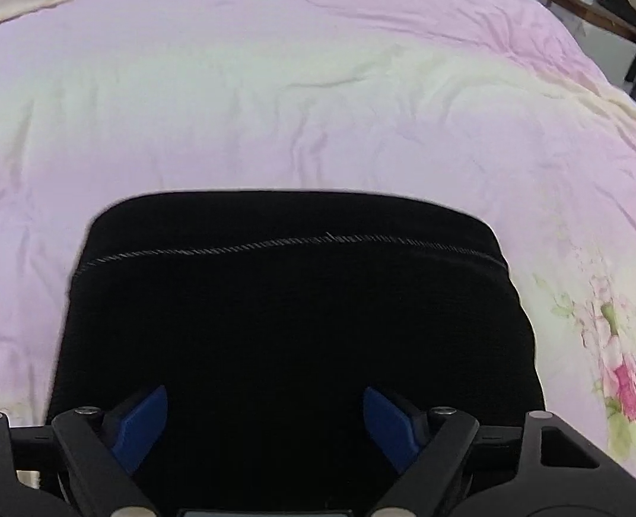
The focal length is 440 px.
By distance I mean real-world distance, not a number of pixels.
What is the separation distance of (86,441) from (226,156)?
361 millimetres

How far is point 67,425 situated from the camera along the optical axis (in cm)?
7.9

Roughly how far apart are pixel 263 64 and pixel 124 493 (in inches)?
22.51

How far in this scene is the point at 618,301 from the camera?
1.240ft

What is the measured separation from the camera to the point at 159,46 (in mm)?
546

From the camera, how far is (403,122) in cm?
50.4

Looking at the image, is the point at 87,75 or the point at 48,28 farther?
the point at 48,28

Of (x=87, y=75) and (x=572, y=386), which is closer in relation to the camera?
(x=572, y=386)

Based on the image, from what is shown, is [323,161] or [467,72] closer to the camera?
[323,161]

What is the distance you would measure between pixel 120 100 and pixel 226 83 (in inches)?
5.18

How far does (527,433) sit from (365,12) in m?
0.825

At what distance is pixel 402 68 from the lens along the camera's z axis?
1.992 feet

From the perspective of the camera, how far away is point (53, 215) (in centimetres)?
32.2

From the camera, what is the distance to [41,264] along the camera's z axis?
28.7cm

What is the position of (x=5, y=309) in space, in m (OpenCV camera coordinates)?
(-0.223, 0.036, 0.256)

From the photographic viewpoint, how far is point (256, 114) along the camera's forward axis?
463mm

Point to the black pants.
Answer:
(292,316)

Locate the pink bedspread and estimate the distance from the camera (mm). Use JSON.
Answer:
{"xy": [203, 97], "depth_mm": 472}

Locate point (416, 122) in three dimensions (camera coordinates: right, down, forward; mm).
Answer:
(122, -164, 510)
